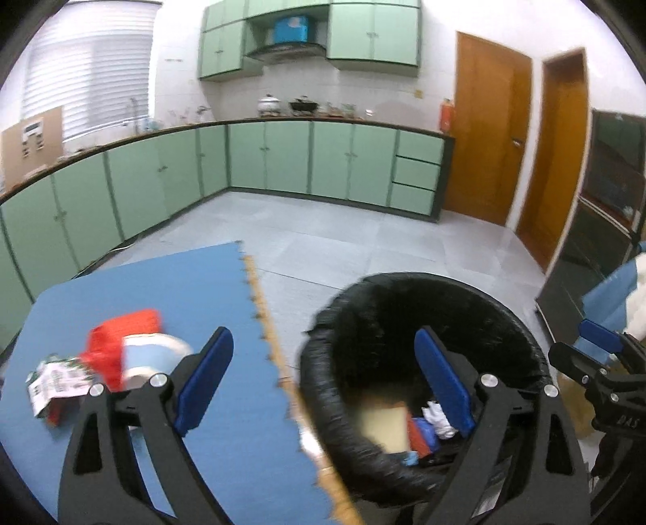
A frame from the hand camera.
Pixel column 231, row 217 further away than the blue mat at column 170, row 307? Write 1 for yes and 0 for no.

1

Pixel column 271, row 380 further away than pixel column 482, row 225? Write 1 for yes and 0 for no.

0

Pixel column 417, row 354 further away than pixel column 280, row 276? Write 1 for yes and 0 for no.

0

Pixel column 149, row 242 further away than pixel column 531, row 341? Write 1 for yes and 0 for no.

1

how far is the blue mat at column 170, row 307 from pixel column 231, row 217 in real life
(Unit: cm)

172.8 cm

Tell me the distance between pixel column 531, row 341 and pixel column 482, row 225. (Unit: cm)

232.6 cm

